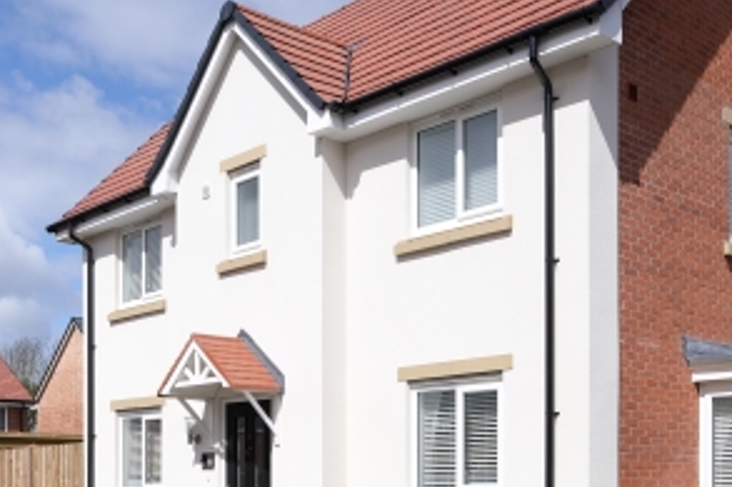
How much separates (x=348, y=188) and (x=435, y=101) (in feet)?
6.82

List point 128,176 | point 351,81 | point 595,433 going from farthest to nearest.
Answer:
point 128,176 > point 351,81 > point 595,433

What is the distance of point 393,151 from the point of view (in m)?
16.6

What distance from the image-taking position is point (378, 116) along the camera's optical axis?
16.2m

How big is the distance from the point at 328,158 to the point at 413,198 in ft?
4.47

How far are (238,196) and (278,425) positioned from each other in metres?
3.35

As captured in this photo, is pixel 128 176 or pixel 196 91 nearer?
pixel 196 91

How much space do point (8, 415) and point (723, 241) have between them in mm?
45526

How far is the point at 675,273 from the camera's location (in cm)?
1543

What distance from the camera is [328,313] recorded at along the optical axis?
16821 mm

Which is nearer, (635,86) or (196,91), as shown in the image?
(635,86)

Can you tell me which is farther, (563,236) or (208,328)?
(208,328)

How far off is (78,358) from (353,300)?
3464cm

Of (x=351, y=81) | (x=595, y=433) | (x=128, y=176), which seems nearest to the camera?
(x=595, y=433)

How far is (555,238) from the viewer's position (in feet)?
47.4

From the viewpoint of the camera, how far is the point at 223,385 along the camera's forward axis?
1720 cm

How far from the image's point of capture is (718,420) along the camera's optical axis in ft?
51.2

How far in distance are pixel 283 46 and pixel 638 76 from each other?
16.4 feet

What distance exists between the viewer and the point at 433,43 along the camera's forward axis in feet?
54.1

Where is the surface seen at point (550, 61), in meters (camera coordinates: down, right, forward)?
(-1.90, 1.93, 14.53)

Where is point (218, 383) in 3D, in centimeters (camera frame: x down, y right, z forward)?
(172, -181, 1726)

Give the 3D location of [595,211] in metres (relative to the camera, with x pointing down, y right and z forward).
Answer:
(-0.33, 2.33, 14.24)

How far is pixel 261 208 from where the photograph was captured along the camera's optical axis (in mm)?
18083
